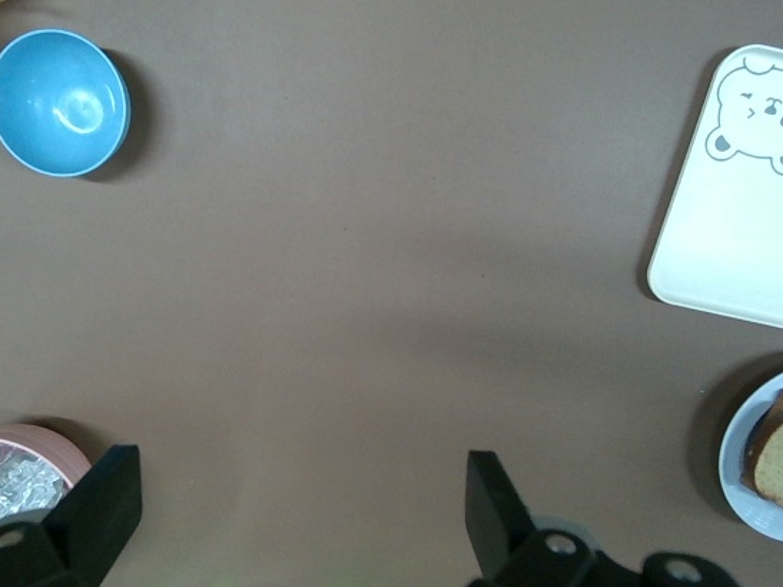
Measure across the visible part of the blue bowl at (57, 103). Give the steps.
Actual size ~ 13.7 cm
Edges: (58, 29), (58, 176)
Size in the image = 176 - 29 = 147 px
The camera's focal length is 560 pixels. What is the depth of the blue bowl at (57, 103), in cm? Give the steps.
Distance = focal length * actual size / size in the image = 560 * 13.7 / 147 = 52.2 cm
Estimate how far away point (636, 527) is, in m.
0.651
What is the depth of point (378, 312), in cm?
60.8
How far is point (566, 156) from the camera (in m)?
0.571
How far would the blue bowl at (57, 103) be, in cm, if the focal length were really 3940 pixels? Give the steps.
Distance = focal length * actual size / size in the image = 3940 * 13.7 / 147 = 367.2 cm
